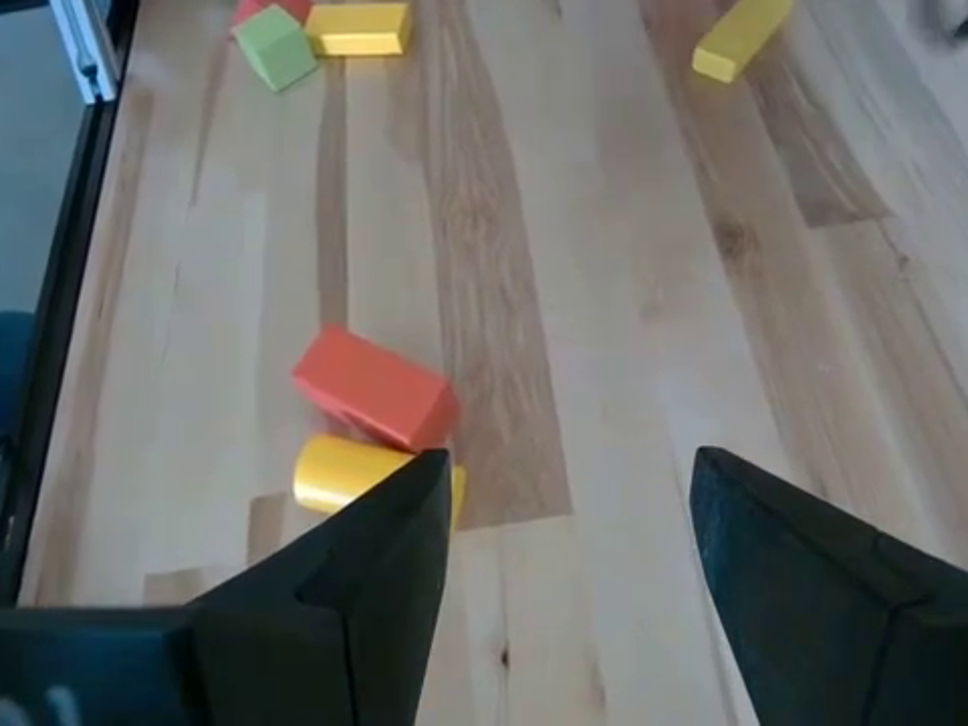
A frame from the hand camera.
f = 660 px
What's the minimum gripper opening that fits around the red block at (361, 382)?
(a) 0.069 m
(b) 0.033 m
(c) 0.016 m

b

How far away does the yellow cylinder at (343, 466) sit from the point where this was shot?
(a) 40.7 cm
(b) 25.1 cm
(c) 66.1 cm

b

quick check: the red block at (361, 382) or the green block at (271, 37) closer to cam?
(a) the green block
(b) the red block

b

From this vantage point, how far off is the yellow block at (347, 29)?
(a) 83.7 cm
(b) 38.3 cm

b

